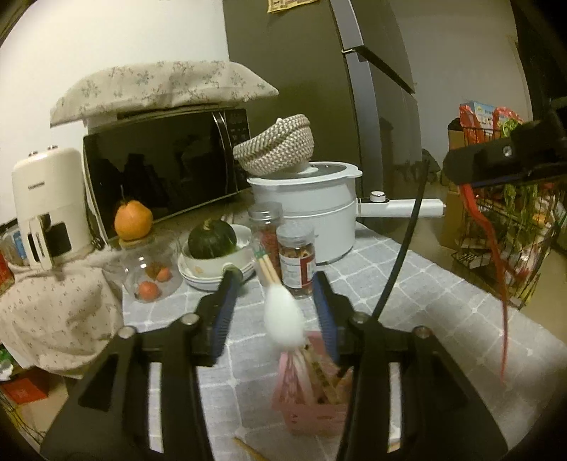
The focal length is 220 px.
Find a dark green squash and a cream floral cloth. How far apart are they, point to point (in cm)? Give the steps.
Dark green squash: at (213, 239), depth ≈ 38.9 cm
Cream floral cloth: at (164, 83), depth ≈ 37.1 cm
Offset across the image ≈ 36.9 cm
Depth offset = 38.9 - 37.1 = 1.8 cm
Straight-line distance = √(offset across the image² + depth offset²) = √(36.9² + 1.8²) = 36.9 cm
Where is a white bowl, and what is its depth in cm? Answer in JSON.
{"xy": [201, 268], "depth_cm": 35.8}
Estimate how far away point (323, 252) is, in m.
0.40
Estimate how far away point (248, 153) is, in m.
0.39
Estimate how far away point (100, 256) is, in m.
0.39
